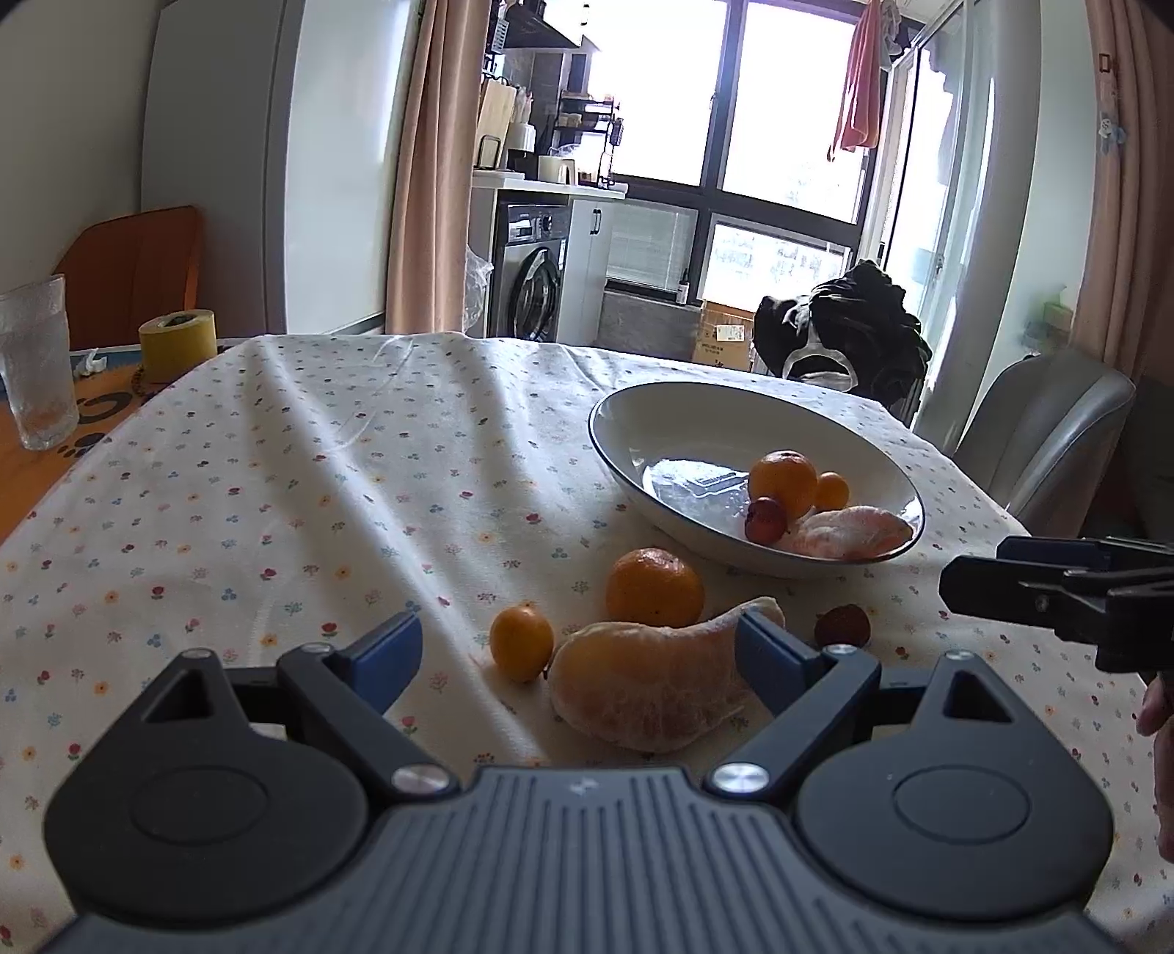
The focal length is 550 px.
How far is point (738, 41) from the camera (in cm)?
194.6
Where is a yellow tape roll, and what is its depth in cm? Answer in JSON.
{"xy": [177, 343], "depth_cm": 37.7}
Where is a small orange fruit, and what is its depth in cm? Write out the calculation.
Location: (654, 588)
Edge pixels: (606, 585), (704, 589)
Apparent span = √((704 − 606)² + (589 − 585)²) = 98 px
Real span ≈ 3.9 cm
Depth = focal length × real span / apparent span = 550 × 3.9 / 98 = 21.9 cm
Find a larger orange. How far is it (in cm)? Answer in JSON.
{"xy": [784, 475], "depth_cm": 28.9}
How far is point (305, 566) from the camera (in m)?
0.225
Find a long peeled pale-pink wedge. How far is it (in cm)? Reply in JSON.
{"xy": [637, 687], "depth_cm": 15.6}
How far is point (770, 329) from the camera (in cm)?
119.6
